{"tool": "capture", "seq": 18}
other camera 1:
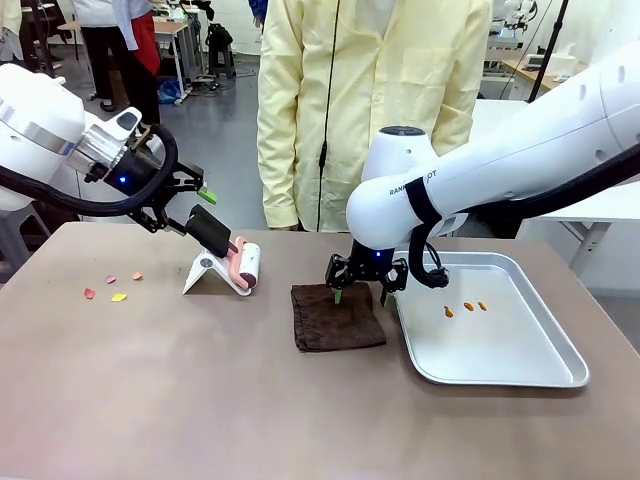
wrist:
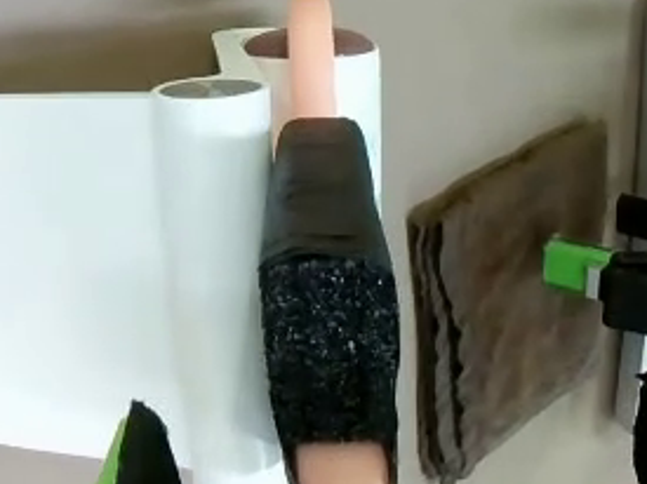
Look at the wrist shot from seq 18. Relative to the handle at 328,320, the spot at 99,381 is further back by 9 centimetres.
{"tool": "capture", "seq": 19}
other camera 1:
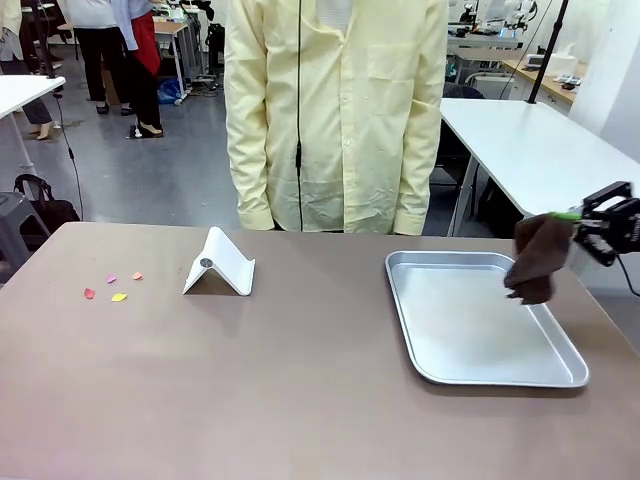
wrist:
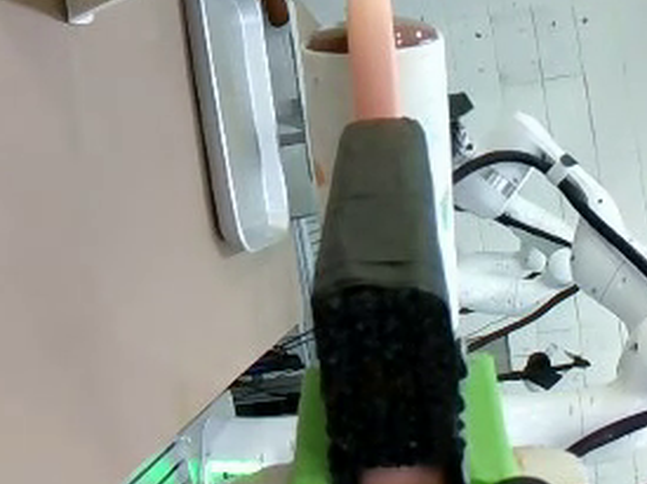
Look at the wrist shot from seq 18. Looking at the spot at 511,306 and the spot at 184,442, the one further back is the spot at 511,306.
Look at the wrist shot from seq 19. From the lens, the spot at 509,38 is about 375 centimetres away.
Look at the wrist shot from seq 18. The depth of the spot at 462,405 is 42 centimetres.
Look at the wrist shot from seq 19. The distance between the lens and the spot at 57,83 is 60 centimetres.
